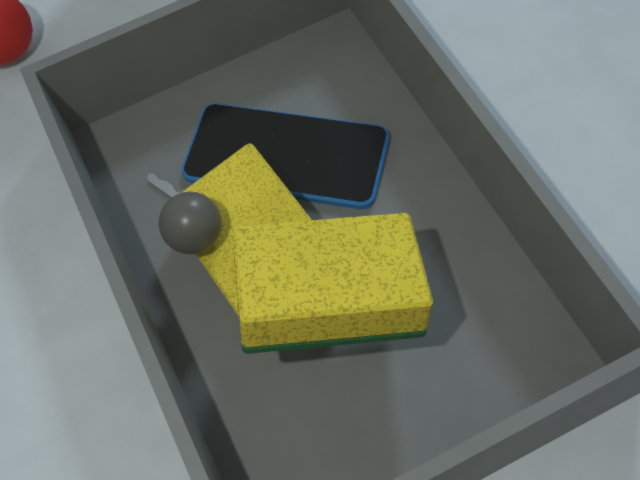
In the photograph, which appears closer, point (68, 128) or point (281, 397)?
point (281, 397)

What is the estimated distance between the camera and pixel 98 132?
661 mm

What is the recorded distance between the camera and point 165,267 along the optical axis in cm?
59.9

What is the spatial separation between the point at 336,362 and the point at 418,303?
0.332 feet

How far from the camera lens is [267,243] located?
1.630 feet

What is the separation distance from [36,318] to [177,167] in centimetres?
14.8

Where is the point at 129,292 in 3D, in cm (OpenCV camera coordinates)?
(-11.4, 3.1, 51.5)

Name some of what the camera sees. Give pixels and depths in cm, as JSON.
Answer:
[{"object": "phone", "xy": [295, 152], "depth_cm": 62.4}]

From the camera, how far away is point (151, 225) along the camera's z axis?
61.6 cm

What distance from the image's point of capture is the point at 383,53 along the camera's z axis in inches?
26.27

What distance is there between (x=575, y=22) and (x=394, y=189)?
20.7 centimetres

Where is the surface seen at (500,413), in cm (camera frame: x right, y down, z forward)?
(11.1, 10.6, 52.7)

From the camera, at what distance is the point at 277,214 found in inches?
21.84

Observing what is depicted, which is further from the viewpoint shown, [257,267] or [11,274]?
[11,274]

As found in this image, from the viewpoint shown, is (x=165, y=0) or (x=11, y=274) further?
(x=165, y=0)

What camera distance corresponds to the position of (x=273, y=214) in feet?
1.822

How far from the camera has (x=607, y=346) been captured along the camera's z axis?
0.519 m

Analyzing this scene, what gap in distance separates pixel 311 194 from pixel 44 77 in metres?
0.206
